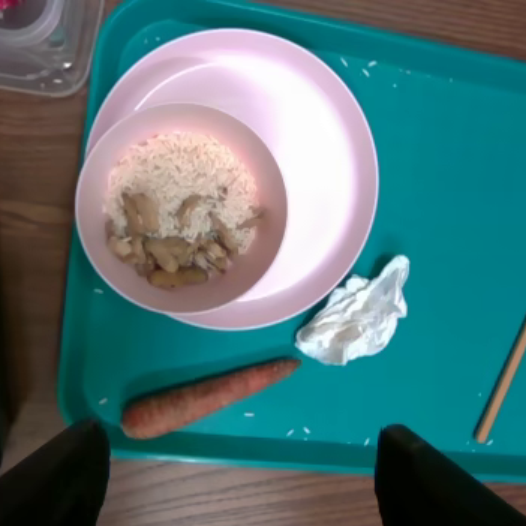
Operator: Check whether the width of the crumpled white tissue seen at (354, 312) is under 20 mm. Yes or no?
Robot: no
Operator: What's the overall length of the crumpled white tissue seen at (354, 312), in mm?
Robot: 91 mm
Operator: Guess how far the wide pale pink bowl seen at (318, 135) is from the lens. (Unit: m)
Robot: 0.321 m
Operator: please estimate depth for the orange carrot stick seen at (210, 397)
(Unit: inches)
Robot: 12.9 in
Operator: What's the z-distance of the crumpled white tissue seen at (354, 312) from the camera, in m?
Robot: 0.334 m
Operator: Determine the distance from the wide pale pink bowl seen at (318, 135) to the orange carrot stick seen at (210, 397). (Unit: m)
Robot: 0.189 m
